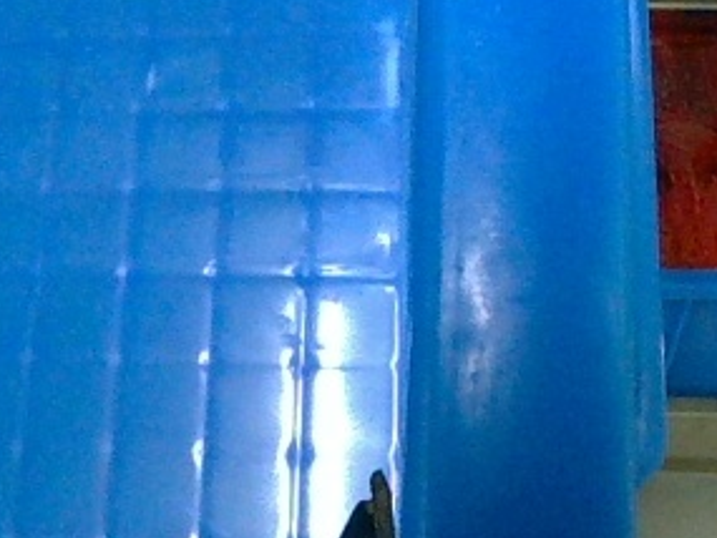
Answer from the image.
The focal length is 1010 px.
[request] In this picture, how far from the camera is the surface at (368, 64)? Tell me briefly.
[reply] Somewhere near 10 in.
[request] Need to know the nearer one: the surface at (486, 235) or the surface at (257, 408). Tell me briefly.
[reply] Looks like the surface at (486, 235).
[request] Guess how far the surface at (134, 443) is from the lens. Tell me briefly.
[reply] About 9 in.
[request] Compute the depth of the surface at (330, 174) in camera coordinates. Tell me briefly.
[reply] 10 in.
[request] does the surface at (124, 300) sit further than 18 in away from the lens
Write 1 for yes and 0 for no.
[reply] 0
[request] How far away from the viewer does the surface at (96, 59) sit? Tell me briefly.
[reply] I'd say 10 in.
